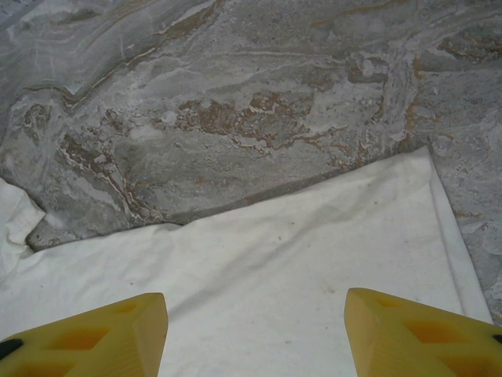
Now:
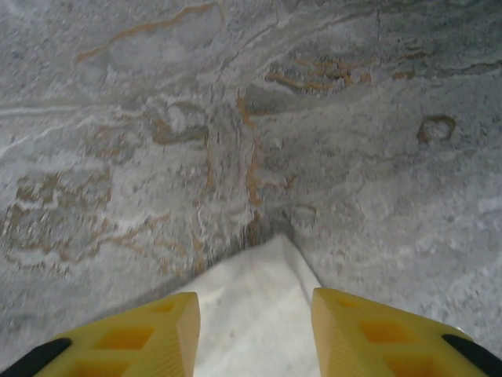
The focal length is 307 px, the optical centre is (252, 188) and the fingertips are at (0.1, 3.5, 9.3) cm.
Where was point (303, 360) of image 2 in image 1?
[418, 238]
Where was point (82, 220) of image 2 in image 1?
[287, 123]
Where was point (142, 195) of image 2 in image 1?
[331, 113]
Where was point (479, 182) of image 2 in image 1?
out of view
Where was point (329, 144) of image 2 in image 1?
[474, 95]
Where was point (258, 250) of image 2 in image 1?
[403, 158]
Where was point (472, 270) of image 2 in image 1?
out of view
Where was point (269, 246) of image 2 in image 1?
[412, 156]
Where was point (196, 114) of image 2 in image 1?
[382, 66]
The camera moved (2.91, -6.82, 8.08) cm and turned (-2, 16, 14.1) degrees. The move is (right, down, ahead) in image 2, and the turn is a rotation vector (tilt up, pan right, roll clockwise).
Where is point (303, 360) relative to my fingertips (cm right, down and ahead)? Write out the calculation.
Match in image 1: (418, 238)
Lens distortion: small
Corrected for the turn = (418, 238) rotated by (2, -16, -14.1) degrees = (325, 195)
Disparity in y = 195 − 360 = -165 px
Pixels from centre = 195 − 188 = 7 px
Depth = (focal length × move down − pixels from centre × move ahead) ÷ disparity = (307 × (-6.82) − 7 × 8.08) ÷ (-165) = (-2093.74 − 56.56) ÷ (-165) = -2150.3 ÷ (-165) = 13.0 cm
Right of the camera = (x − centre x) × depth ÷ focal length = (303 − 252) × 13.0 ÷ 307 = 2.2 cm
Down from the camera = (y − centre y) × depth ÷ focal length = (360 − 188) × 13.0 ÷ 307 = 7.3 cm
Offset = (right, down, depth) − fingertips = (2.2, 7.3, 13.0) − (0.1, 3.5, 9.3) = (2.1, 3.8, 3.7) cm
Would closing now pinch that exact spot? no
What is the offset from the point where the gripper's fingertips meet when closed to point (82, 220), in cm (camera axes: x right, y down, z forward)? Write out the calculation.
Match in image 1: (287, 123)
Lens distortion: small
Corrected for the turn = (287, 123) rotated by (2, -16, -14.1) degrees = (183, 115)
Disparity in y = 115 − 220 = -105 px
Pixels from centre = 115 − 188 = -73 px
Depth = (focal length × move down − pixels from centre × move ahead) ÷ disparity = (307 × (-6.82) − (-73) × 8.08) ÷ (-105) = (-2093.74 − (-589.84)) ÷ (-105) = -1503.9 ÷ (-105) = 14.3 cm
Right of the camera = (x − centre x) × depth ÷ focal length = (82 − 252) × 14.3 ÷ 307 = -7.9 cm
Down from the camera = (y − centre y) × depth ÷ focal length = (220 − 188) × 14.3 ÷ 307 = 1.5 cm
Offset = (right, down, depth) − fingertips = (-7.9, 1.5, 14.3) − (0.1, 3.5, 9.3) = (-8.0, -2.0, 5.0) cm
Would closing now pinch that exact spot? no
